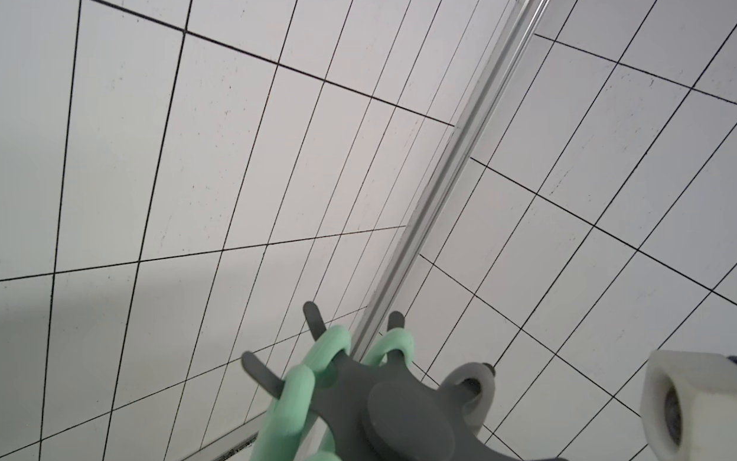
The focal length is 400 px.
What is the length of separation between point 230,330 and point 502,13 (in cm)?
48.5

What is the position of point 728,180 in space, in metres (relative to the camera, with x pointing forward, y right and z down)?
(0.471, 0.374, -0.046)

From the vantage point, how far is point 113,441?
37.0 centimetres

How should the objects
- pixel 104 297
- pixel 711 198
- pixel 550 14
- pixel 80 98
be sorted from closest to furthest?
pixel 80 98 < pixel 104 297 < pixel 711 198 < pixel 550 14

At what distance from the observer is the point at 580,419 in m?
0.56

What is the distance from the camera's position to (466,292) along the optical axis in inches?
24.59

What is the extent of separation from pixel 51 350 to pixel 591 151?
59.8 centimetres

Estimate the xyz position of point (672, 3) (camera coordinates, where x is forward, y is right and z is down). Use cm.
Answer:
(48.9, 32.1, -22.5)

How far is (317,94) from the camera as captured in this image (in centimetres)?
35.7

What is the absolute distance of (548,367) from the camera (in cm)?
57.2

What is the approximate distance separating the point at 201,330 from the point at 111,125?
22.9 cm

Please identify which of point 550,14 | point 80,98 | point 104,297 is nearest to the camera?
point 80,98

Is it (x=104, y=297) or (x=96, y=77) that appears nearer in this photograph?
(x=96, y=77)

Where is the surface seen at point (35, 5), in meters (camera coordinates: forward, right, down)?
(0.180, -0.158, -0.099)

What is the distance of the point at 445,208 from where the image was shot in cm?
63.4

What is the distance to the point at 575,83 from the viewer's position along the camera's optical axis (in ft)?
1.76

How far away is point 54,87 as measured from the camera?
200 mm

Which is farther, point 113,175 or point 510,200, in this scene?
point 510,200

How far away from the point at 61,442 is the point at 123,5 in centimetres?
34.5

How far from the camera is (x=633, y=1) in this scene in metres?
0.51

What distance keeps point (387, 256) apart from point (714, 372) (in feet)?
1.72

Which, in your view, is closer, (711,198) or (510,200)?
(711,198)

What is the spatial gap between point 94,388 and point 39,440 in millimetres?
56
